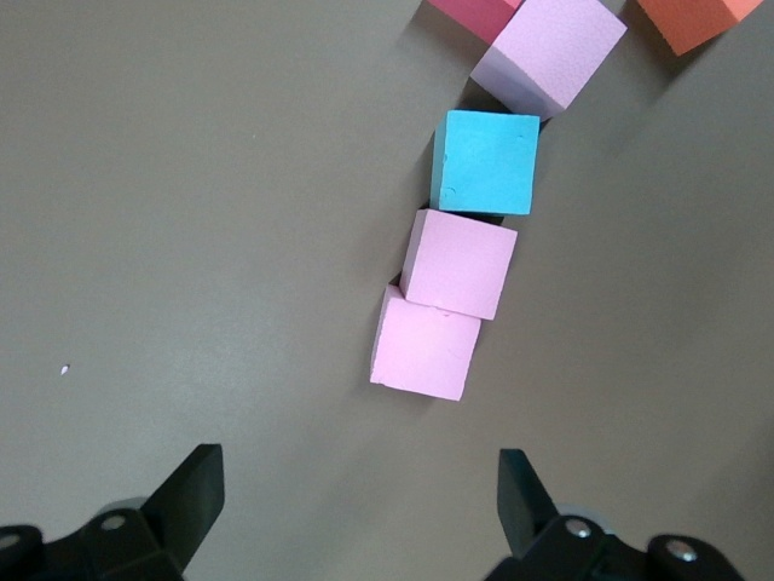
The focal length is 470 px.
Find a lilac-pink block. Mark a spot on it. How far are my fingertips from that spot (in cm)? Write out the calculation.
Where the fingertips would meet: pixel (361, 473), depth ~ 16.4 cm
Lilac-pink block: pixel (423, 347), depth ~ 31.1 cm
Ahead = object depth - fingertip depth = 31.1 - 16.4 = 14.7 cm
Right of the fingertips ~ 3.2 cm
Down from the fingertips ~ -2.8 cm
Straight-line distance = sqrt(ahead**2 + right**2 + down**2) = sqrt(14.7**2 + 3.2**2 + (-2.8)**2) = 15.3 cm
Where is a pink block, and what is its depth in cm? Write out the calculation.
Position in the image: (457, 257)
Edges: (445, 309), (468, 220)
Apparent size = sqrt((468 - 445)**2 + (309 - 220)**2) = 92 px
True size ~ 5.9 cm
Depth = focal length * true size / apparent size = 470 * 5.9 / 92 = 30.1 cm
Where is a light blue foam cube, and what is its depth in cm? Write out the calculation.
Position in the image: (485, 151)
Edges: (481, 212), (488, 113)
Apparent size = sqrt((488 - 481)**2 + (212 - 113)**2) = 99 px
True size ~ 6.1 cm
Depth = focal length * true size / apparent size = 470 * 6.1 / 99 = 29.0 cm
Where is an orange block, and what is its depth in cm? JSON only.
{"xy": [686, 23], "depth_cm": 31.8}
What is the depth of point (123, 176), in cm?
34.4
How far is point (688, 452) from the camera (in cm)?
39.6
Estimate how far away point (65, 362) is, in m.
0.365
